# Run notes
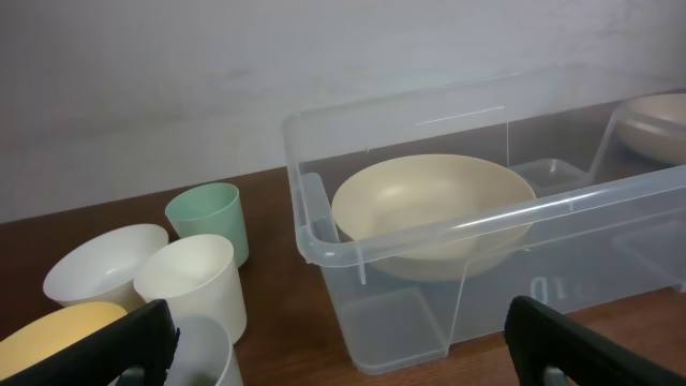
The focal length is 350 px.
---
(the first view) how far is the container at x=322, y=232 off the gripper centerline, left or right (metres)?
0.013 m left

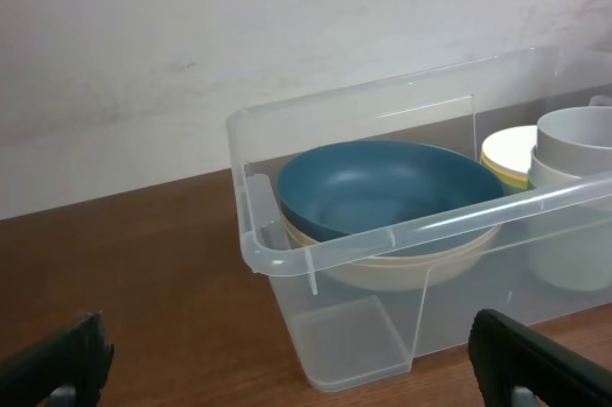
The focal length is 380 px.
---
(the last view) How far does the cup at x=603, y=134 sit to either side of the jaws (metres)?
0.228 m right

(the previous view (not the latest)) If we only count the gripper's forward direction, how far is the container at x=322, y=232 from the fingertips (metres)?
0.107 m

